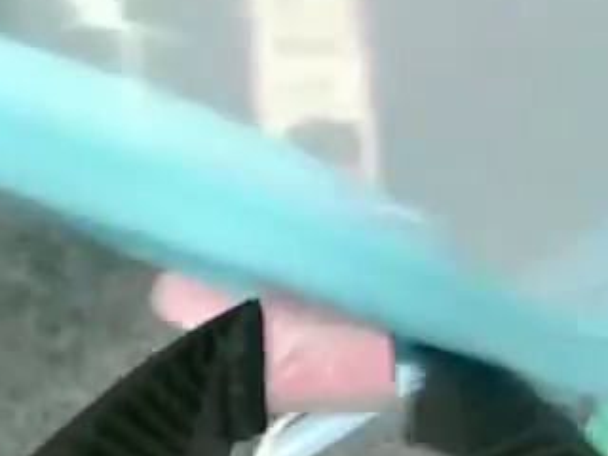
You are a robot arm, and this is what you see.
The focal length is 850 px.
**The surface at column 261, row 329 and the surface at column 496, row 447: distance? Round it.**
0.04 metres

**From where the camera sits, does the surface at column 90, row 327 lie nearer than the surface at column 261, row 329?**
no

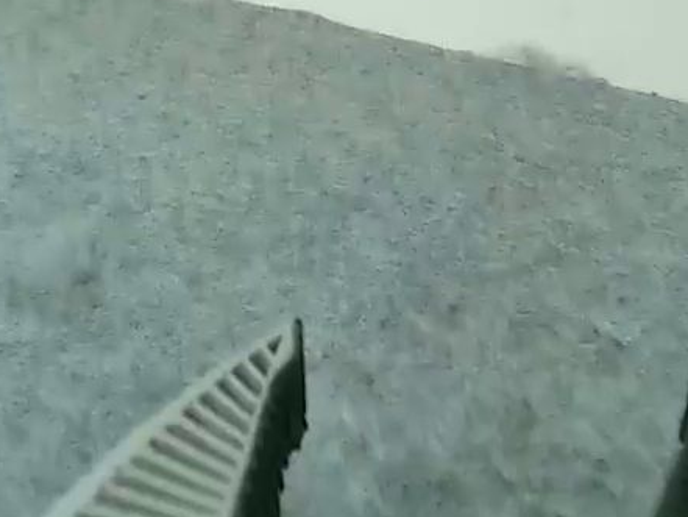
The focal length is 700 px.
**The surface at column 347, row 47 and the surface at column 19, row 82: distance? Round it.**
0.16 metres

**From where the camera sits, does the surface at column 251, row 136 lie nearer than the surface at column 347, row 47?**
yes

